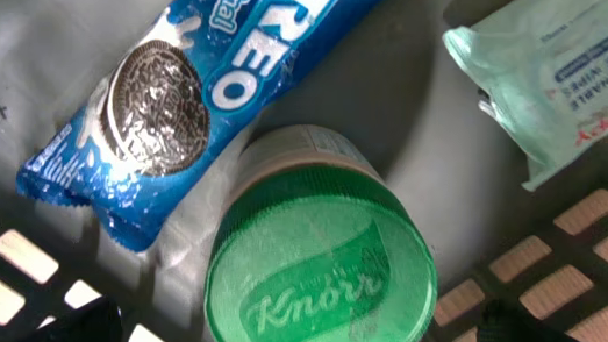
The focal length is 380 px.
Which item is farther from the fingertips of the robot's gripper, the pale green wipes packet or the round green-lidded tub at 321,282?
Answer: pale green wipes packet
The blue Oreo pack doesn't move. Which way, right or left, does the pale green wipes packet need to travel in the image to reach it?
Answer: left
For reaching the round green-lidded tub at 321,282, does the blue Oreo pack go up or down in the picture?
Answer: down
